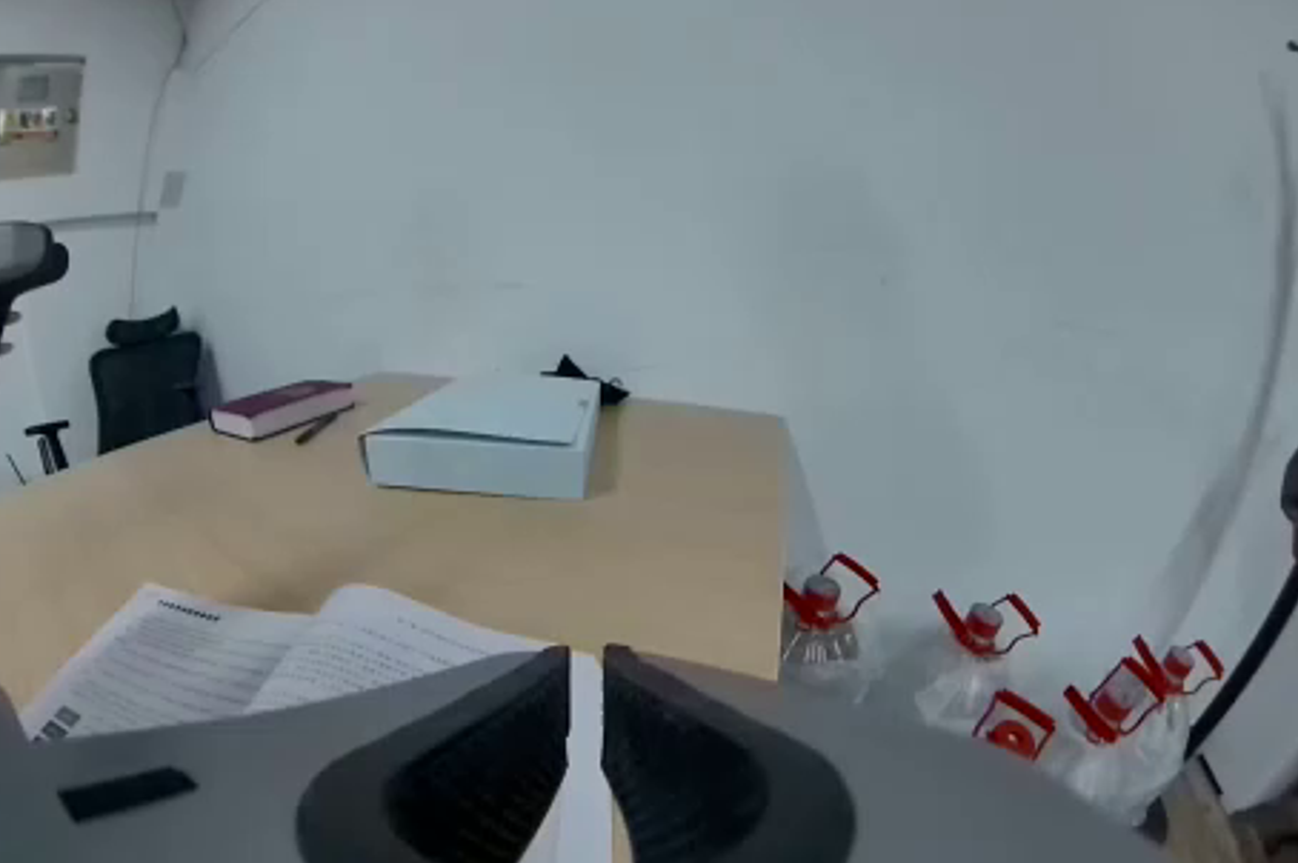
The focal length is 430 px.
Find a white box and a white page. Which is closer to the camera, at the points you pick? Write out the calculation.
White box: pixel (484, 435), depth ≈ 42.6 cm
White page: pixel (224, 655), depth ≈ 19.7 cm
Compare the depths: 19.7 < 42.6
Closer: white page
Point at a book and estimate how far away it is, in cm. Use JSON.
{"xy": [261, 415], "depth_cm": 57.8}
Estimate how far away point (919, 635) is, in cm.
67.6
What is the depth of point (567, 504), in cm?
42.6
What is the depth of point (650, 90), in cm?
63.6
